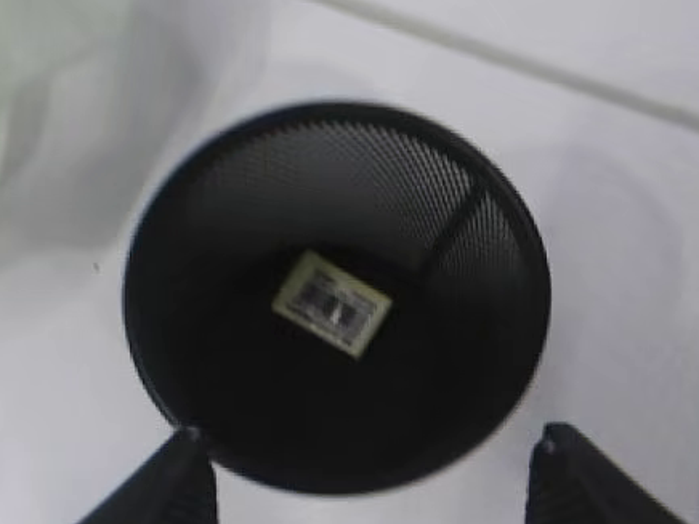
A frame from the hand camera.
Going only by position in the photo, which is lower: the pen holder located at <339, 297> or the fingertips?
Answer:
The fingertips
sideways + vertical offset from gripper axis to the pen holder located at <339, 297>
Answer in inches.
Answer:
0.3 inches to the left / 1.2 inches down
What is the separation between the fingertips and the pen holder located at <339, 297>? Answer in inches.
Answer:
Roughly 4.9 inches
